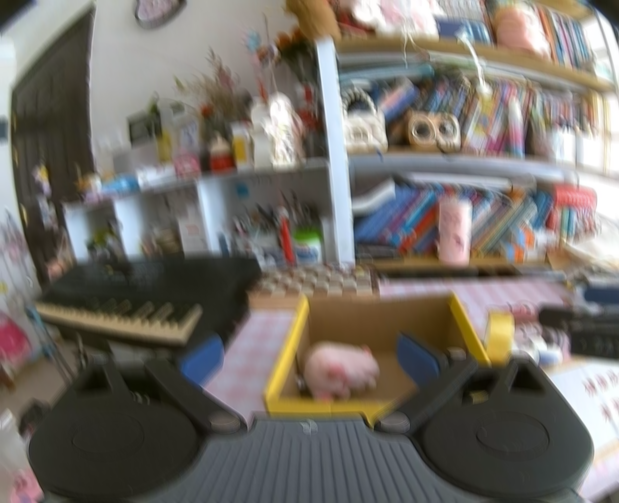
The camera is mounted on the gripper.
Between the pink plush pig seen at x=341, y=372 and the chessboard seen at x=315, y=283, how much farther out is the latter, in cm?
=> 29.3
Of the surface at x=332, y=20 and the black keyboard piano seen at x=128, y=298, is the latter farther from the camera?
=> yes
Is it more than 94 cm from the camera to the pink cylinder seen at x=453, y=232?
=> no
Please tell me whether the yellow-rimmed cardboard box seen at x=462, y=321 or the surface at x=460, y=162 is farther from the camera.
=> surface at x=460, y=162
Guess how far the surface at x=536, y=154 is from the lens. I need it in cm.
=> 56.0
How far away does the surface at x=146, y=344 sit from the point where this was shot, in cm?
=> 54.3
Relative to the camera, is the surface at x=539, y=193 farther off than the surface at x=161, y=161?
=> no
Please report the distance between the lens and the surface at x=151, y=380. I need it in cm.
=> 7.9
